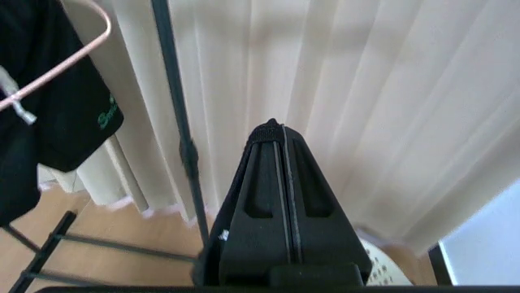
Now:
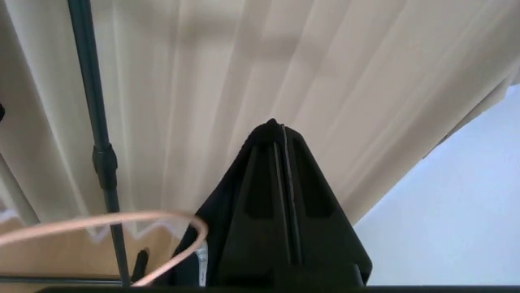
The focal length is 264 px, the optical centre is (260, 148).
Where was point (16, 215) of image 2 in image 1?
[132, 200]
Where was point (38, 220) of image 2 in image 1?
[147, 206]
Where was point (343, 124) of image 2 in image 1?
[430, 115]
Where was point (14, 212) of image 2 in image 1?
[131, 198]
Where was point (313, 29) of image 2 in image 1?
[387, 14]
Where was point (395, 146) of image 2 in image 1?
[504, 139]
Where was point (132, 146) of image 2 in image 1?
[215, 143]
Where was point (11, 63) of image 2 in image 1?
[126, 78]
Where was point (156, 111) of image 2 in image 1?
[234, 110]
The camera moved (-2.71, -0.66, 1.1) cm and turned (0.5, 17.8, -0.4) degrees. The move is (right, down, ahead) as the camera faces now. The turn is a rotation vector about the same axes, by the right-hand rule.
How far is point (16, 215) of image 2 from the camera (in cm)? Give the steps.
In image 1: (132, 200)
Lens distortion: too large to triangulate
Estimated depth ~ 93.2 cm
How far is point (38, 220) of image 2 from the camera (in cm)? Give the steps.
In image 1: (147, 206)
Lens distortion: too large to triangulate
Estimated depth ~ 100.8 cm
